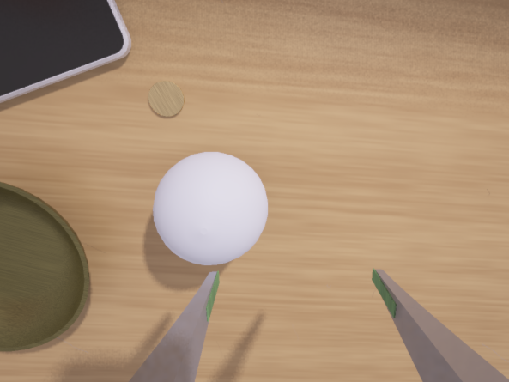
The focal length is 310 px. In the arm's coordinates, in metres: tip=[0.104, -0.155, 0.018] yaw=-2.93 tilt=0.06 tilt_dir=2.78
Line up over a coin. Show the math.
Coin: pixel (166, 98)
Where the gripper would land: (279, 202)
Error right in the picture ≈ -0.071 m
Error up in the picture ≈ 0.074 m
Picture right, in the arm's axes = (cos(yaw), sin(yaw)) = (cos(-2.93), sin(-2.93)) = (-0.978, -0.210)
Picture up, in the arm's axes = (-sin(yaw), cos(yaw)) = (0.210, -0.978)
Move = error right × picture right + error up × picture up = -0.071 × (-0.978, -0.210) + 0.074 × (0.210, -0.978) = (0.085, -0.057) m
Target = tip + move = (0.104, -0.155) + (0.085, -0.057) = (0.189, -0.212) m
Length of the move = √(0.085² + (-0.057)²) = 0.102 m
Lined up before moving (within 0.02 m)? 0.102 ≥ 0.02, so no
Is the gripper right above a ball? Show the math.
Ball: pixel (210, 208)
Where the gripper would land: (279, 202)
Error right in the picture ≈ -0.038 m
Error up in the picture ≈ 0.022 m
Picture right, in the arm's axes = (cos(yaw), sin(yaw)) = (cos(-2.93), sin(-2.93)) = (-0.978, -0.210)
Picture up, in the arm's axes = (-sin(yaw), cos(yaw)) = (0.210, -0.978)
Move = error right × picture right + error up × picture up = -0.038 × (-0.978, -0.210) + 0.022 × (0.210, -0.978) = (0.042, -0.014) m
Target = tip + move = (0.104, -0.155) + (0.042, -0.014) = (0.146, -0.169) m
Length of the move = √(0.042² + (-0.014)²) = 0.044 m
Lined up (within 0.02 m)? 0.044 ≥ 0.02, so no
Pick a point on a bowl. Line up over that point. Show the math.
Bowl: pixel (36, 271)
Where the gripper would land: (279, 202)
Error right in the picture ≈ -0.174 m
Error up in the picture ≈ -0.045 m
Picture right, in the arm's axes = (cos(yaw), sin(yaw)) = (cos(-2.93), sin(-2.93)) = (-0.978, -0.210)
Picture up, in the arm's axes = (-sin(yaw), cos(yaw)) = (0.210, -0.978)
Move = error right × picture right + error up × picture up = -0.174 × (-0.978, -0.210) + (-0.045) × (0.210, -0.978) = (0.161, 0.081) m
Target = tip + move = (0.104, -0.155) + (0.161, 0.081) = (0.265, -0.074) m
Length of the move = √(0.161² + 0.081²) = 0.180 m
Lined up before moving (within 0.02 m)? 0.180 ≥ 0.02, so no
